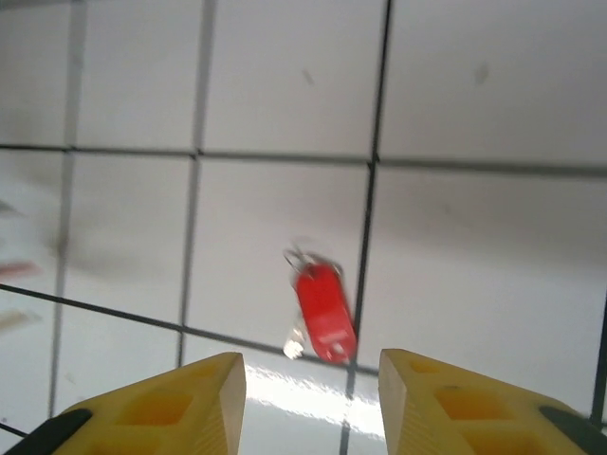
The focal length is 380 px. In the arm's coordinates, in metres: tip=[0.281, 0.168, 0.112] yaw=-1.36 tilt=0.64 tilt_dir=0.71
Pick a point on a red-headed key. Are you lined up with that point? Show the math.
Red-headed key: pixel (319, 289)
Going straight down, the gripper lands at: (375, 319)
Error right in the picture ≈ -0.026 m
Error up in the picture ≈ 0.014 m
Picture right, in the arm's axes = (cos(yaw), sin(yaw)) = (cos(-1.36), sin(-1.36)) = (0.209, -0.978)
Picture up, in the arm's axes = (-sin(yaw), cos(yaw)) = (0.978, 0.209)
Move = error right * picture right + error up * picture up = -0.026 * (0.209, -0.978) + 0.014 * (0.978, 0.209) = (0.008, 0.028) m
Goal = tip + move = (0.281, 0.168) + (0.008, 0.028) = (0.289, 0.196) m
Distance to move = sqrt(0.008^2 + 0.028^2) = 0.029 m
Lined up (within 0.02 m)? 0.029 >= 0.02, so no
